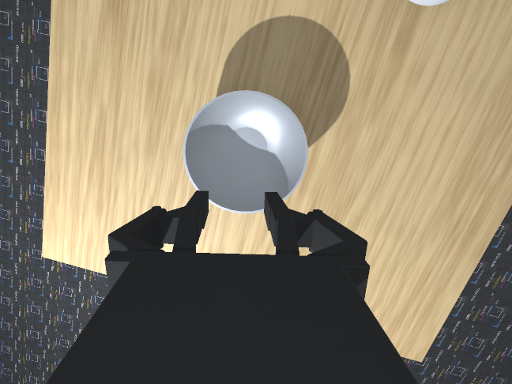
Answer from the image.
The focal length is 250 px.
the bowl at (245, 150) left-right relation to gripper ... right
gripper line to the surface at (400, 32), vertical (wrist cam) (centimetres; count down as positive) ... -14.4
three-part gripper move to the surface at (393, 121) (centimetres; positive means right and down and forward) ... 20.4, -3.8, 19.6
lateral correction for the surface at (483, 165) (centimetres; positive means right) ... 32.6
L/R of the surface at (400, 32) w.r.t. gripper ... right
